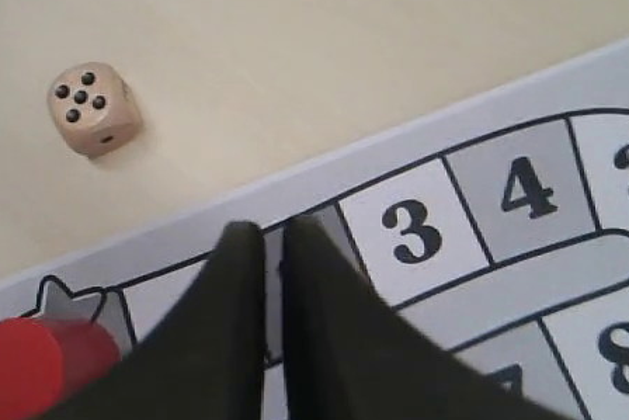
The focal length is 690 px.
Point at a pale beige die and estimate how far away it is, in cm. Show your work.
Location: (94, 111)
Endpoints: (72, 67), (113, 149)
Apparent size = sqrt((113 - 72)^2 + (149 - 67)^2) = 92 px
Physical size: about 3.8 cm
Distance = focal length * physical size / apparent size = 690 * 3.8 / 92 = 28.5 cm
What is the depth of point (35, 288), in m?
0.280
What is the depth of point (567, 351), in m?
0.248
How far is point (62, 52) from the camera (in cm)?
31.1
